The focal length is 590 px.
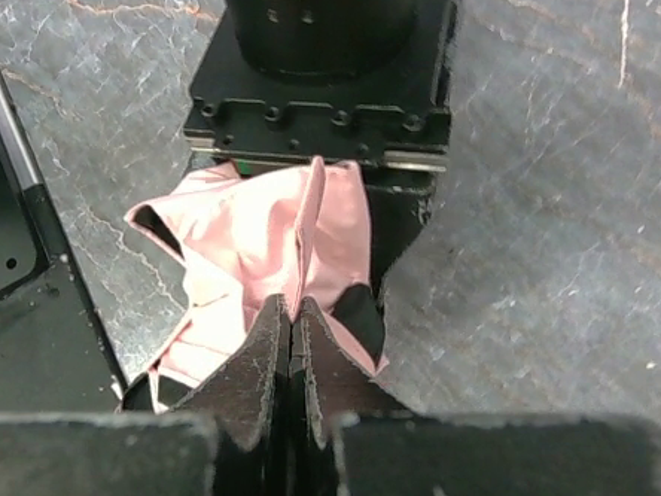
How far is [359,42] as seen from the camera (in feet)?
0.524

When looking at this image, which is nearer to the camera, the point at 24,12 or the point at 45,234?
the point at 45,234

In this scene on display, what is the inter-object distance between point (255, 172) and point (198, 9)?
209mm

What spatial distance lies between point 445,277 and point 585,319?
65mm

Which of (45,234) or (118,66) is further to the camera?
(118,66)

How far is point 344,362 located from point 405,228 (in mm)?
89

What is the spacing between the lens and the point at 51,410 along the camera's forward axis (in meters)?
0.282

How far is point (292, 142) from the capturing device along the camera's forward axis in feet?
0.554

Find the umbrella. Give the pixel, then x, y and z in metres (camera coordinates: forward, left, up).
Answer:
[256, 234], at (0.160, 0.020, 0.004)

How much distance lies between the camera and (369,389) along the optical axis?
0.090m

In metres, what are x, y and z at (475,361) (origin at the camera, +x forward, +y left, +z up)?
(0.272, -0.066, -0.052)

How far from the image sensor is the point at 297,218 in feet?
0.511

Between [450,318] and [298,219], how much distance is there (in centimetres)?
14.6

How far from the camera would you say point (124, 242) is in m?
0.304

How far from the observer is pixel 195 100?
0.177 meters

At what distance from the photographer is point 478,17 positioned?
320 millimetres

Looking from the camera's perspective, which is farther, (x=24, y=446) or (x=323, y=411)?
(x=323, y=411)

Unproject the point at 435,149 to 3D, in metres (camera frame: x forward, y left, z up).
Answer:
(0.161, -0.029, 0.027)
